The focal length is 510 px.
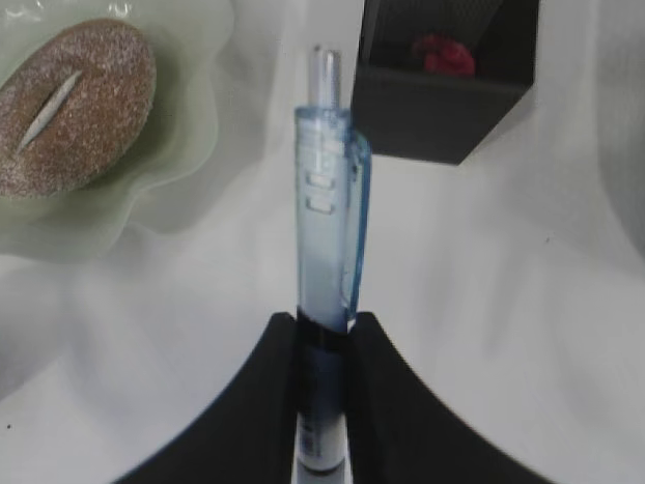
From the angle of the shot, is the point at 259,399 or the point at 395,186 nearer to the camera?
the point at 259,399

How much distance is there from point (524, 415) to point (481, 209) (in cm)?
11.7

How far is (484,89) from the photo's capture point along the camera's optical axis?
8.08 inches

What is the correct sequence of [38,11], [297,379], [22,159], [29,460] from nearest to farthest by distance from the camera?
1. [297,379]
2. [22,159]
3. [29,460]
4. [38,11]

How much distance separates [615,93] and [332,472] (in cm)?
29.7

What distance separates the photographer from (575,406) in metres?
0.289

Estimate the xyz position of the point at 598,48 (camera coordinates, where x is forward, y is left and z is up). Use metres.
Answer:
(0.314, -0.172, 0.121)

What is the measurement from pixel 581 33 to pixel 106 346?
13.49 inches

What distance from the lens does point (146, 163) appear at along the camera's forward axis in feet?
0.991

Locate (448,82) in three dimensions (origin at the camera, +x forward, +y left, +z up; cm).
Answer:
(20.4, -5.1, 6.5)

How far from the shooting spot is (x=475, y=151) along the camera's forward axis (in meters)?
0.307

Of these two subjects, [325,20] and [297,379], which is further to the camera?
[325,20]

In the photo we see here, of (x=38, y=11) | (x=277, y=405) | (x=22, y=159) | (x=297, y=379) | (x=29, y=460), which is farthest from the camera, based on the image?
(x=38, y=11)

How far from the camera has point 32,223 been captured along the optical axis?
27.8 centimetres

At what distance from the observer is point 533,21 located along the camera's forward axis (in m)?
0.210

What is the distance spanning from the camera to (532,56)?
20.6 centimetres

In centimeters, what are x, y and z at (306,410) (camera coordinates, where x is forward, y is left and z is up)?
(11.0, 0.3, -3.6)

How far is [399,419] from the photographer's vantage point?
76mm

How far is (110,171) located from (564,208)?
270 millimetres

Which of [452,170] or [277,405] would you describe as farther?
[452,170]

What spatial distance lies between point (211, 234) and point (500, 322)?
0.576ft

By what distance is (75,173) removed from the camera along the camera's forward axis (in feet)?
0.871

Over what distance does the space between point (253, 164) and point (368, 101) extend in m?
0.100
